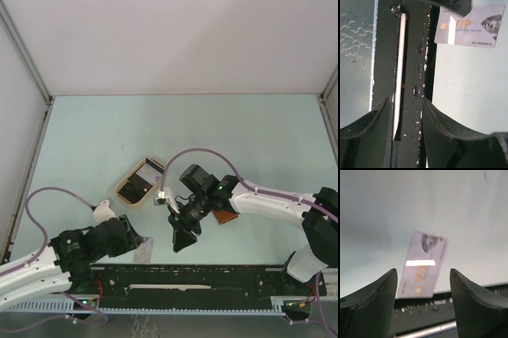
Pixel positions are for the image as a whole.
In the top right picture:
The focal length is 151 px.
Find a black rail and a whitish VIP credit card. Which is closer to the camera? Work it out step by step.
Black rail: at (411, 70), depth ≈ 26.3 cm
Whitish VIP credit card: at (469, 26), depth ≈ 20.9 cm
Comparison: 20.9 < 26.3
Closer to the camera: whitish VIP credit card
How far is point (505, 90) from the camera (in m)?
0.19
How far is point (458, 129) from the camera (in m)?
0.07
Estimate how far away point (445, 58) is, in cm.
23.0
